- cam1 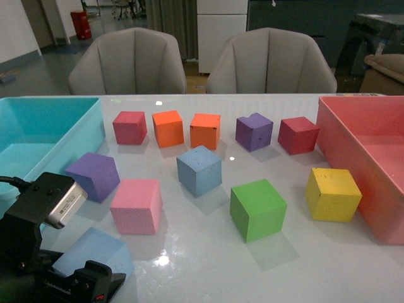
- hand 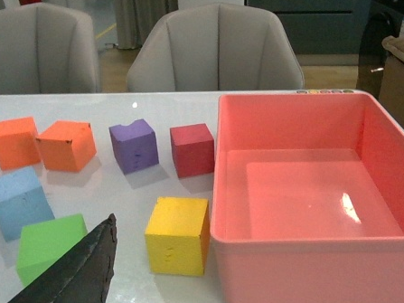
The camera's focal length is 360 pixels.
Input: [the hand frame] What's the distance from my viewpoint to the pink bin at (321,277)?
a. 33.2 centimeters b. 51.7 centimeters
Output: a. 33.2 centimeters
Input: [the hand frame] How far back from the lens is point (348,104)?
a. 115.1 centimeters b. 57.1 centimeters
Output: b. 57.1 centimeters
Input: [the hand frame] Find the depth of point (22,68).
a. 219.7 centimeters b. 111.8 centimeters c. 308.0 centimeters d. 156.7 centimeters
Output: b. 111.8 centimeters
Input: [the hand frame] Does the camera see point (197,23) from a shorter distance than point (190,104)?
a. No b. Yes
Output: a. No
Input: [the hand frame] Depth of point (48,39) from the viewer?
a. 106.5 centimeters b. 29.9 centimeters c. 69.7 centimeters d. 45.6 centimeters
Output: a. 106.5 centimeters
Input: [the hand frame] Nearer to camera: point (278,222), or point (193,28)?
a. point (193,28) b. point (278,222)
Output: b. point (278,222)
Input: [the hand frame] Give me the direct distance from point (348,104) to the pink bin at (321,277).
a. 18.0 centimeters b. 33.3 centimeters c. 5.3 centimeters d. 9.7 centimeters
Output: b. 33.3 centimeters
